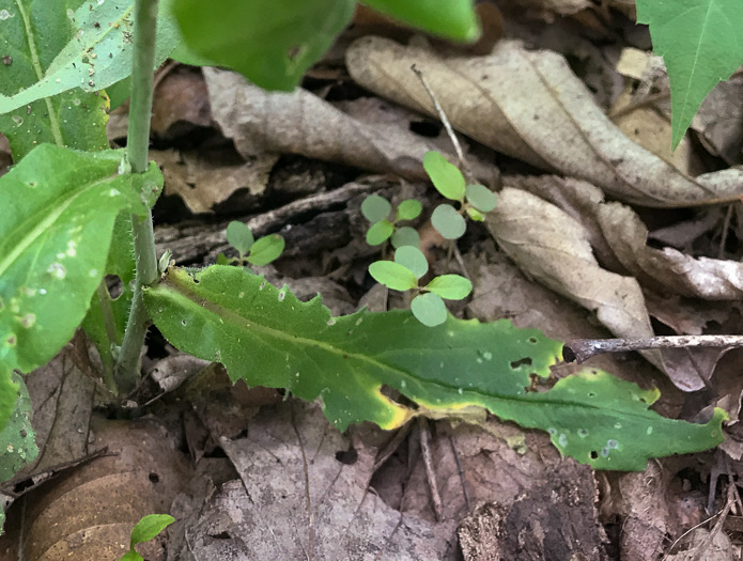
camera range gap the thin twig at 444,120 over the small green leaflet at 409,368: 3.1 centimeters
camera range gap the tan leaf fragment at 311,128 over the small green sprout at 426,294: 2.9 centimeters
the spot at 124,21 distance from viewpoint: 14.5 centimeters
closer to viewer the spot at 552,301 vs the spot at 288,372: The spot at 288,372
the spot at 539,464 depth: 16.2 centimeters
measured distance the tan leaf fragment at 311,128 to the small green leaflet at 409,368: 6.5 centimeters
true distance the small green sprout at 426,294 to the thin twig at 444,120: 4.9 centimeters
